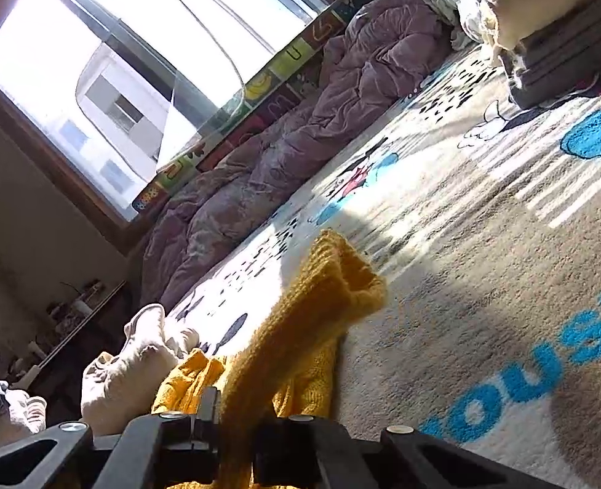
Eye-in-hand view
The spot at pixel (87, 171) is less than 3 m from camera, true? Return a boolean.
True
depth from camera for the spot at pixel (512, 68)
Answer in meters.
0.45 m.
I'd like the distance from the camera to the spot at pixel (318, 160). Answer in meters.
1.47 m.
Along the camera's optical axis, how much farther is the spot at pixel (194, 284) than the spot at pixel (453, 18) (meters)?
0.36 m.
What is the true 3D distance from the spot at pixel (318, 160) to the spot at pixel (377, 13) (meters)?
0.57 m.
